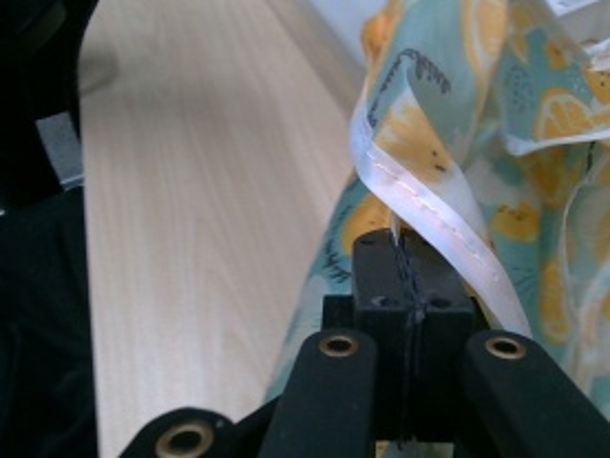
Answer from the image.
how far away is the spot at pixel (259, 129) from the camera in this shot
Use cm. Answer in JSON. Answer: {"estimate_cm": 34.5}
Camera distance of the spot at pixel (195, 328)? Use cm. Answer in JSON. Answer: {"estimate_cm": 25.8}
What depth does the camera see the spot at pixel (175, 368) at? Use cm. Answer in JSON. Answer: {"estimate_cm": 24.7}
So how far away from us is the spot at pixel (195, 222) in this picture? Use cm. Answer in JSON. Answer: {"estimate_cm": 30.3}
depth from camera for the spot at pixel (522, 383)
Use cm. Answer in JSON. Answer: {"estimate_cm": 5.9}
